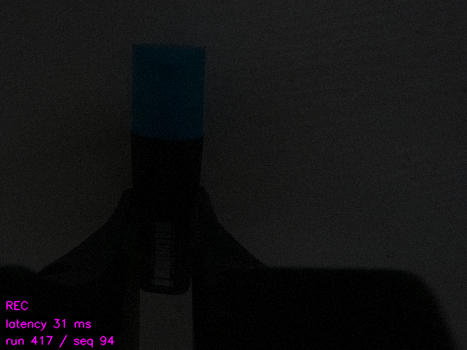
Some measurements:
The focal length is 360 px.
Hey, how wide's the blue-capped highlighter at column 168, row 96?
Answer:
Side to side, the width of the blue-capped highlighter at column 168, row 96 is about 25 mm.
